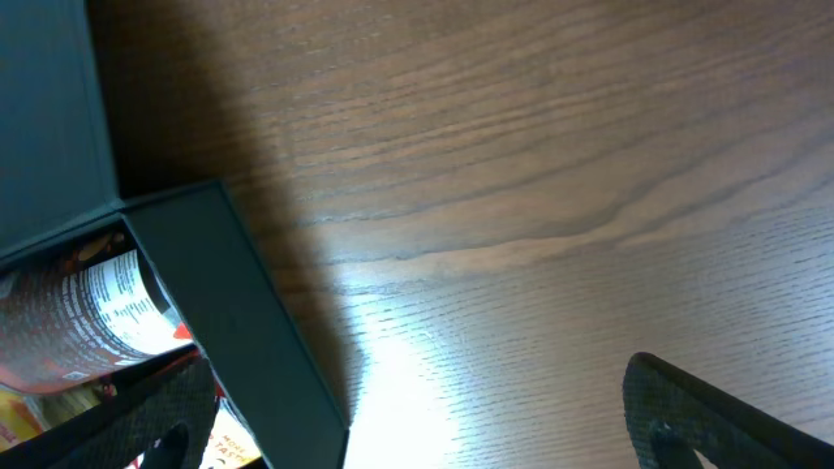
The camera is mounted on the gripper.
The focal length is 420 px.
1. displacement to the dark lid, fingertip origin, gripper axes
left by 139 mm, up by 18 mm, forward by 83 mm
